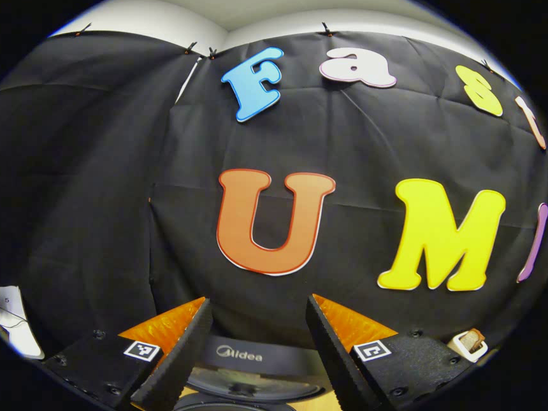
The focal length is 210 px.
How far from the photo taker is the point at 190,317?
0.335 ft

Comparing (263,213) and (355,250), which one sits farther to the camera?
(263,213)

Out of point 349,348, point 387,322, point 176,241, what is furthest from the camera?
point 176,241

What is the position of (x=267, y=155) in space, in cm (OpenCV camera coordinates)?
(-1.7, -15.2, 52.1)

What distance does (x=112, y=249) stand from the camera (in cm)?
49.2

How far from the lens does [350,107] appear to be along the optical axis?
0.439 meters

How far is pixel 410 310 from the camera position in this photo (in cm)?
34.5

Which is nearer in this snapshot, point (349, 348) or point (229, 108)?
point (349, 348)

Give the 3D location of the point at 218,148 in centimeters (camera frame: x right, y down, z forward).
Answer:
(-16.8, -20.0, 58.6)

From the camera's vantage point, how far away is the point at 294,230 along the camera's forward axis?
0.459 meters

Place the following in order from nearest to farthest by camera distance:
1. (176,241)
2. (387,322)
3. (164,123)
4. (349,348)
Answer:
(349,348) < (387,322) < (176,241) < (164,123)

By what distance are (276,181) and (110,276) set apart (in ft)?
2.114

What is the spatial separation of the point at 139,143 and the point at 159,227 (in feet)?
1.131

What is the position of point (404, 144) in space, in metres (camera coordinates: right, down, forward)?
(0.301, -0.161, 0.375)

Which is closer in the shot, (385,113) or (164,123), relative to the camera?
(385,113)

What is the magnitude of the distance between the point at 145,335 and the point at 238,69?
2.796 ft

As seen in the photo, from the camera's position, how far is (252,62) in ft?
1.866

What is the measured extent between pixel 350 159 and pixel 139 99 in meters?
0.758

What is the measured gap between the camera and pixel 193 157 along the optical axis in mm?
588

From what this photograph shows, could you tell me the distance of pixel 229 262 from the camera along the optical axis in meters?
0.493

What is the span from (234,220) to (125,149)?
1.573 ft

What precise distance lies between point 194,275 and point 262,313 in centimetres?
23.1

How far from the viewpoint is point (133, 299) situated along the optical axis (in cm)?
51.7
